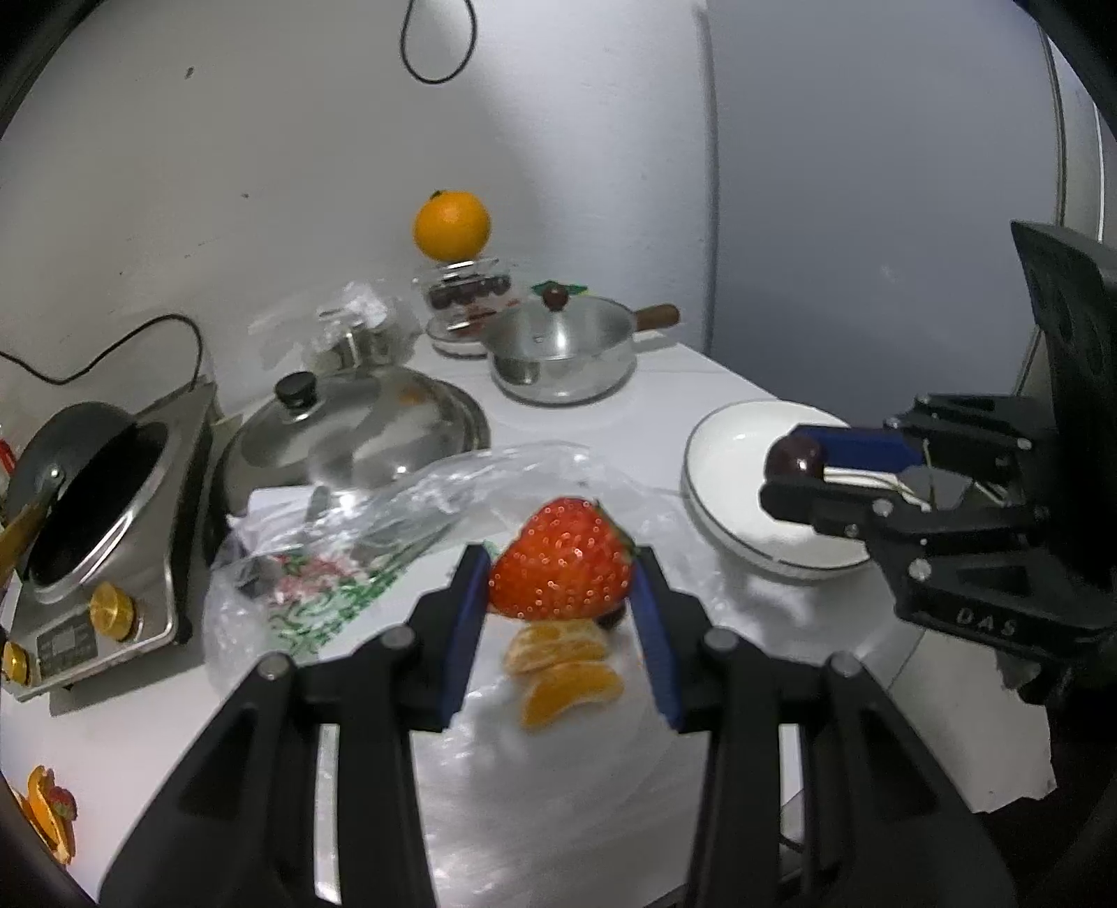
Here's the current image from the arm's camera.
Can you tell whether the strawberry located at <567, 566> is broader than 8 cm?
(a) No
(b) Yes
(a) No
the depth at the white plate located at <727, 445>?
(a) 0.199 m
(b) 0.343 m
(b) 0.343 m
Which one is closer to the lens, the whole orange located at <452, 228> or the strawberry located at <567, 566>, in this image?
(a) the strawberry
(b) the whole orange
(a) the strawberry
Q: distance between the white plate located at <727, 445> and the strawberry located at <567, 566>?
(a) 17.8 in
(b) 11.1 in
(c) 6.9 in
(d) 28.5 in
(b) 11.1 in
